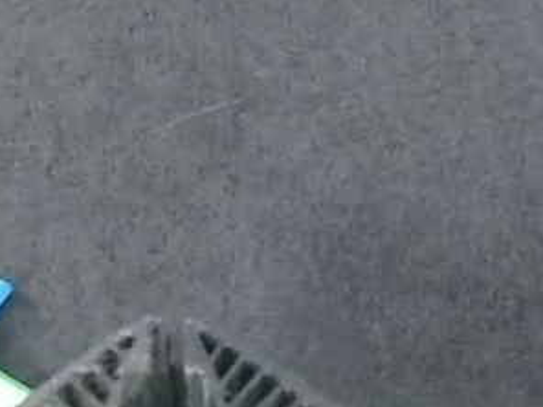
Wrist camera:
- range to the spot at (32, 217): 18 cm
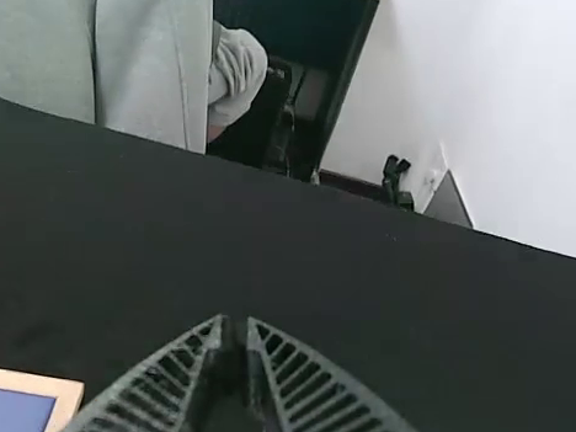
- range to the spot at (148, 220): 37 cm
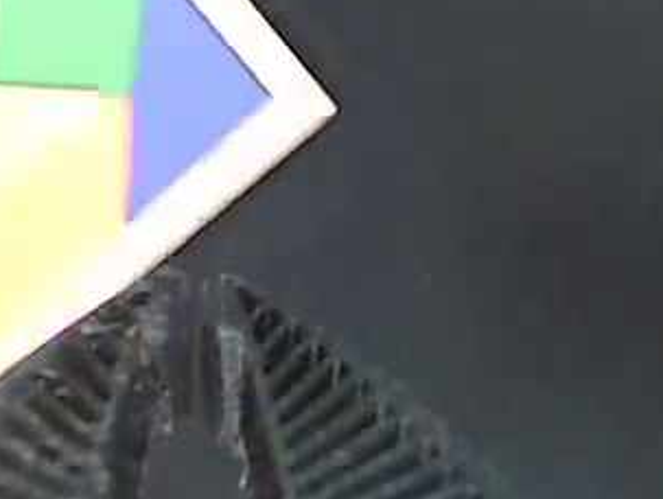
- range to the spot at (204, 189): 25 cm
